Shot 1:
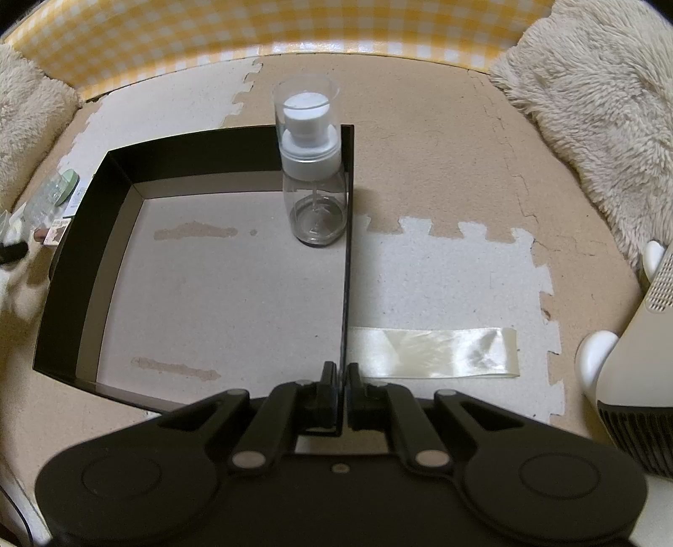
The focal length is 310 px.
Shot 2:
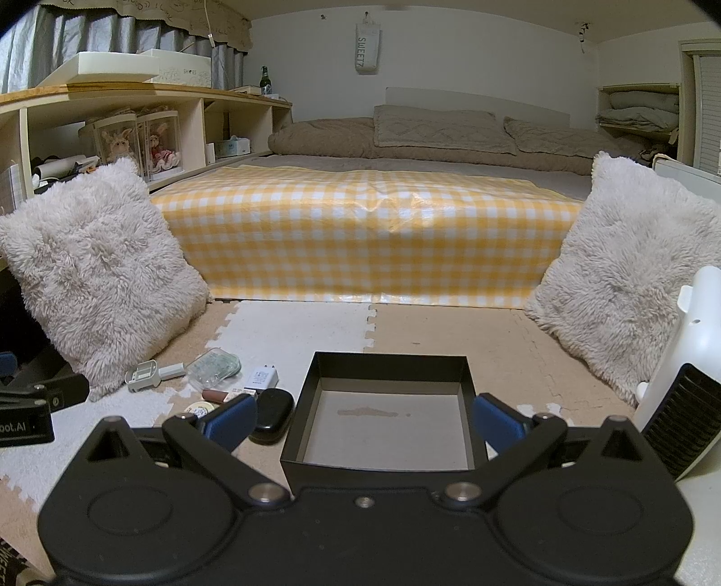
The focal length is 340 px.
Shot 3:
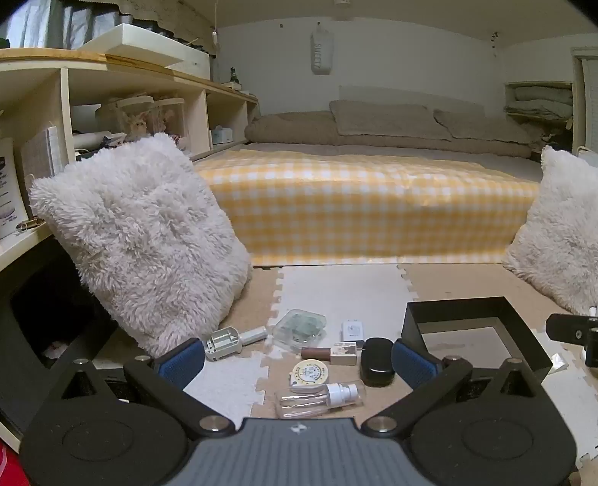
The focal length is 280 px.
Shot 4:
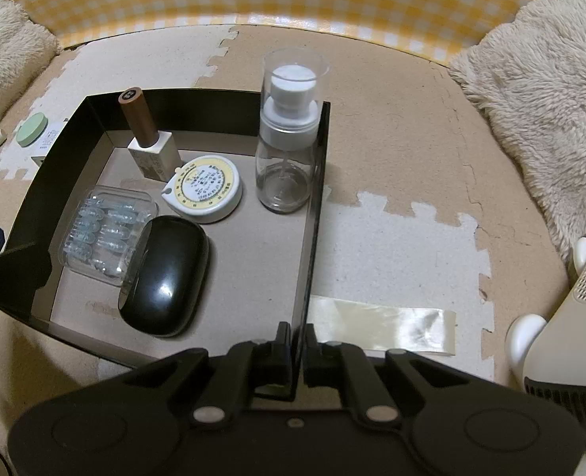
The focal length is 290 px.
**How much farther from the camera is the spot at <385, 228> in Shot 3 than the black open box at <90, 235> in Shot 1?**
45.8 cm

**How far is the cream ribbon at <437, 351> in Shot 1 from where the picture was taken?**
19.4 cm

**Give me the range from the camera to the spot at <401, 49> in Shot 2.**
152.8 cm

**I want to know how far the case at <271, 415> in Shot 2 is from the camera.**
39.1 cm

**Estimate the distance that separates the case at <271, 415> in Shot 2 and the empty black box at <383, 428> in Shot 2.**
14.1 cm

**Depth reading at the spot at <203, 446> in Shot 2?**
6.8 cm

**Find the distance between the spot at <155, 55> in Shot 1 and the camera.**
31.3 cm

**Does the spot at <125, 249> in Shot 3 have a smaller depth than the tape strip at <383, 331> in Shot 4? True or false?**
false

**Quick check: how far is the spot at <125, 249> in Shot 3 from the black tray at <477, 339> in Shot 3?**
58.8 cm

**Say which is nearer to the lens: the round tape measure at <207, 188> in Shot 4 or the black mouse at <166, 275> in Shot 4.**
the black mouse

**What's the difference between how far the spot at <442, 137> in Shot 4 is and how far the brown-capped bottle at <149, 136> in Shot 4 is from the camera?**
9.6 cm

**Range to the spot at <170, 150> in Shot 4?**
20.5 cm

